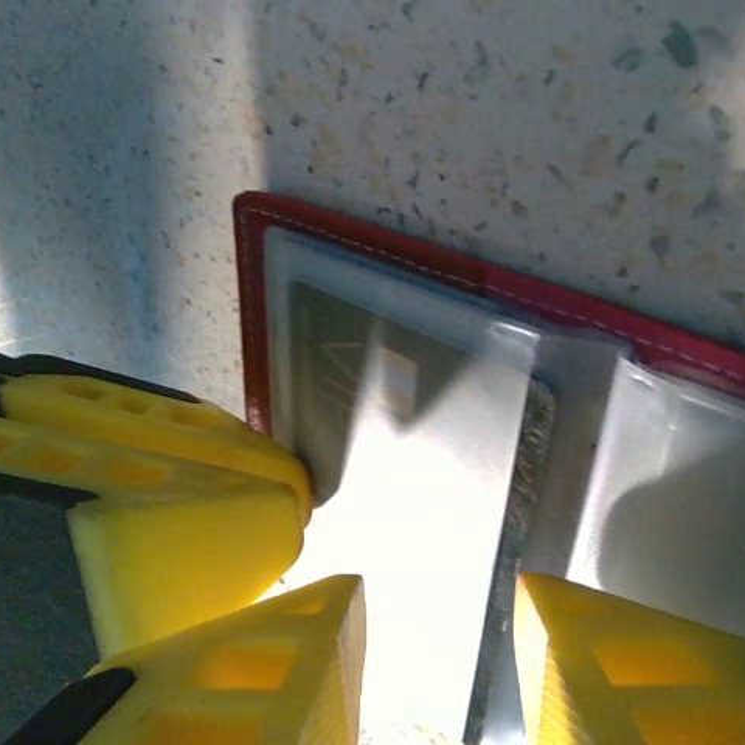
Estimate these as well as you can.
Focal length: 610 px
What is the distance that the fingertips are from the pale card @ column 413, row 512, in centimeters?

About 2.2 centimeters

